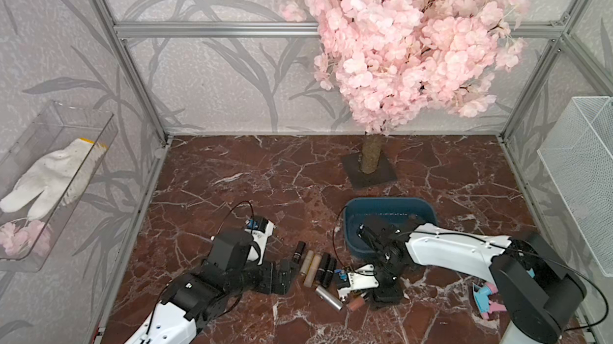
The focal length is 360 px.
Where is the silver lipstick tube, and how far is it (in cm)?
(330, 299), 86.4 cm
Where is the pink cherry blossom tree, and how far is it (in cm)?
(409, 30), 61.8 cm
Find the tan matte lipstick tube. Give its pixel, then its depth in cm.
(310, 275), 90.6 cm
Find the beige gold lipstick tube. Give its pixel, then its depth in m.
(306, 264), 0.923 m
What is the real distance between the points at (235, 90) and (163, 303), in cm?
75.5
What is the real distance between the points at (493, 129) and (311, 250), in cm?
78.3
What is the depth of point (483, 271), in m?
0.526
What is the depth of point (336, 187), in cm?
109.5
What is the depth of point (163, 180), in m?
1.114
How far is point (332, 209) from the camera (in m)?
1.042
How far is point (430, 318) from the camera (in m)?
0.849
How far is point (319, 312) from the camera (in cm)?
85.5
